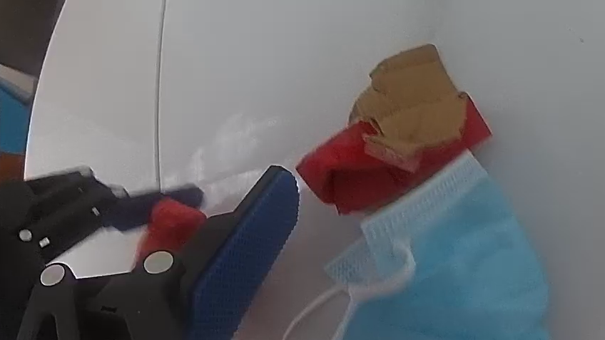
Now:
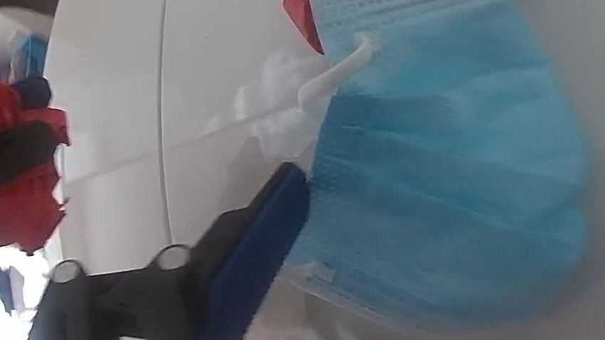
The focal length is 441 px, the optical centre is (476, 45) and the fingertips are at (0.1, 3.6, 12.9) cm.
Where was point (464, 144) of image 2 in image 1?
[460, 297]
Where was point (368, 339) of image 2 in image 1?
out of view
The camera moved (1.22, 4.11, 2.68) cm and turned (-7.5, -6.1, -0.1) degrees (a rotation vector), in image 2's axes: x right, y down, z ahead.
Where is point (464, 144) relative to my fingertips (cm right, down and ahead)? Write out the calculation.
In image 1: (460, 297)
Lens distortion: too large to triangulate
Depth by eye ~ 11.7 cm
Right of the camera = (x - centre x) * depth / focal length = (464 - 476) * 11.7 / 441 = -0.3 cm
Down from the camera = (y - centre y) * depth / focal length = (144 - 45) * 11.7 / 441 = 2.6 cm
Offset = (right, down, depth) - fingertips = (-0.3, 2.6, 11.7) - (0.1, 3.6, 12.9) = (-0.4, -1.0, -1.2) cm
Would closing now pinch that exact spot? maybe
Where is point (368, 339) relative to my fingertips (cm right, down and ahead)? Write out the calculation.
In image 1: out of view, so can't triangulate
Depth by eye ~ 13.9 cm
Right of the camera ~ -4.2 cm
Down from the camera ~ 11.4 cm
Offset = (right, down, depth) - fingertips = (-4.2, 11.4, 13.9) - (0.1, 3.6, 12.9) = (-4.3, 7.8, 1.0) cm
Would closing now pinch that exact spot? no
